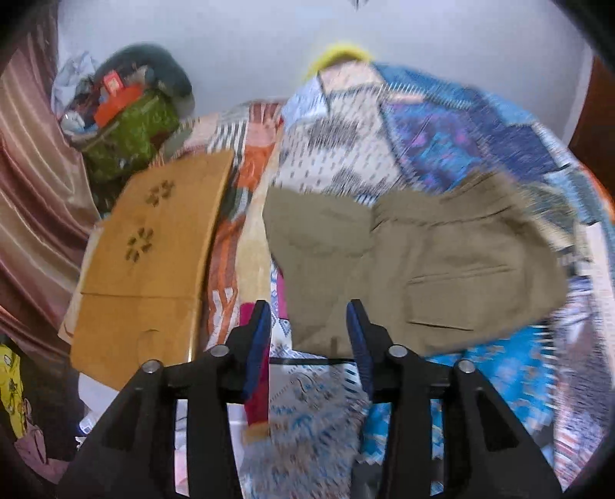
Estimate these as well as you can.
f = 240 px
Determine whether the wooden board or point (149, 111) is closer to the camera. If it isn't there, say "can't see it".
The wooden board.
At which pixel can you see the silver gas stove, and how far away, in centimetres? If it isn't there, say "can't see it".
can't see it
pants visible? Write 1 for yes and 0 for no.
1
Is distance camera to point (272, 232) smaller than 20 cm? Write 1 for yes and 0 for no.
0
